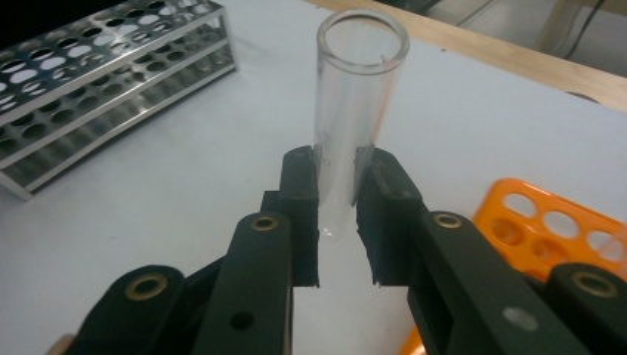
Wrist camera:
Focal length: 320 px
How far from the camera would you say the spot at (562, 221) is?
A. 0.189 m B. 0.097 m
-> A
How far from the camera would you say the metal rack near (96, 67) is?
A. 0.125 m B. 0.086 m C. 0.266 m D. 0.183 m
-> C
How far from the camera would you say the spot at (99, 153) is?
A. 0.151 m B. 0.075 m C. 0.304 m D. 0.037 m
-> C
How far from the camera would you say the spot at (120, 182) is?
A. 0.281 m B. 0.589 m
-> A
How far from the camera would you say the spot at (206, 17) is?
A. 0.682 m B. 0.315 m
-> B
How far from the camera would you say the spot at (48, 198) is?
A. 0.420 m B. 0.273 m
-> B
